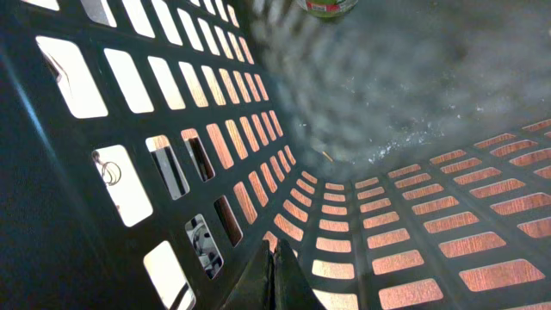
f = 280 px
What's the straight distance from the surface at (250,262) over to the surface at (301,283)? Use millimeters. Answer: ~18 mm.
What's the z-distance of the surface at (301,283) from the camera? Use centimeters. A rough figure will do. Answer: ~7 cm.
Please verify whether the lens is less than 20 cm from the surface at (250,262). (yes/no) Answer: Yes.
